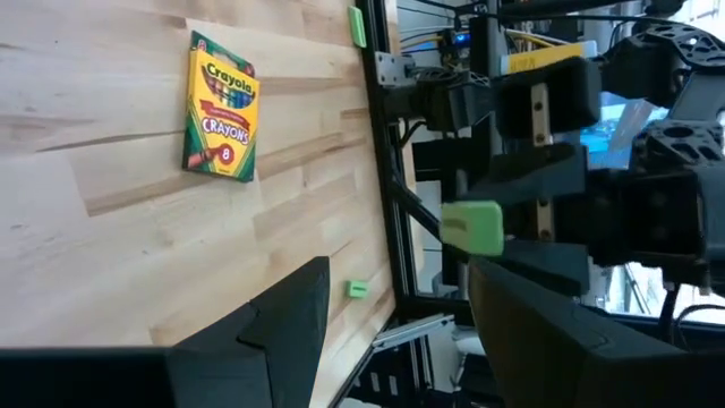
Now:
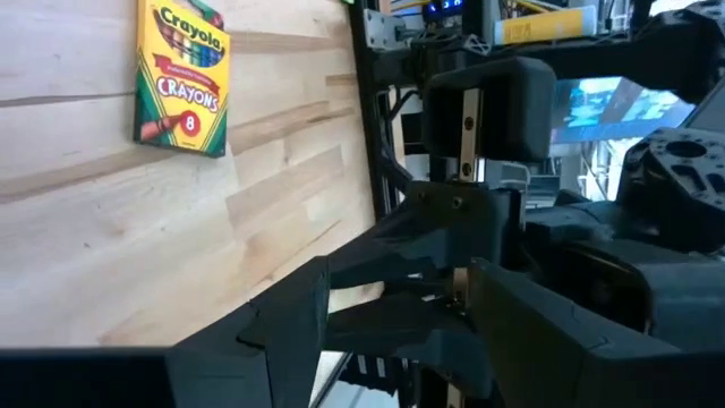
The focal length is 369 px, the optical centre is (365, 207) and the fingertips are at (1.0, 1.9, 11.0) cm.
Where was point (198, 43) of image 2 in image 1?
[234, 89]
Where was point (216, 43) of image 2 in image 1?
[248, 88]
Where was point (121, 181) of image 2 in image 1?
[172, 201]
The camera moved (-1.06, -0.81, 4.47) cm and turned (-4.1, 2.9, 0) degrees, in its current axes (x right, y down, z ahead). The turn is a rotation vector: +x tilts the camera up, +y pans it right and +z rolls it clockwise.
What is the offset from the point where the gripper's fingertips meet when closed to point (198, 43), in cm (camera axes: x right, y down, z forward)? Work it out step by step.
In image 1: (234, 89)
Lens distortion: small, but the parallax is too slight for a reliable depth
Estimated depth ≈ 26.1 cm
Right of the camera ≈ -12.0 cm
Down from the camera ≈ -11.7 cm
Offset = (right, down, depth) − fingertips = (-12.0, -11.7, 26.1) − (1.0, 1.9, 11.0) = (-13.0, -13.6, 15.1) cm
Between the fingers? no
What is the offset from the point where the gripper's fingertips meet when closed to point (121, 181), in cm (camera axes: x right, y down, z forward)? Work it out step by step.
In image 1: (172, 201)
Lens distortion: small
With the camera's turn undone = (172, 201) rotated by (4.1, -2.9, 0) degrees = (147, 174)
Shift in x = 147 − 121 = 26 px
Pixels from centre = 147 − 365 = -218 px
Depth = (focal length × move right − pixels from centre × move ahead) ÷ shift = (369 × (-1.06) − (-218) × 4.47) ÷ 26 = (-391.14 − (-974.46)) ÷ 26 = 583.32 ÷ 26 = 22.4 cm
Right of the camera ≈ -15.0 cm
Down from the camera ≈ -1.6 cm
Offset = (right, down, depth) − fingertips = (-15.0, -1.6, 22.4) − (1.0, 1.9, 11.0) = (-16.0, -3.5, 11.4) cm
Between the fingers? no
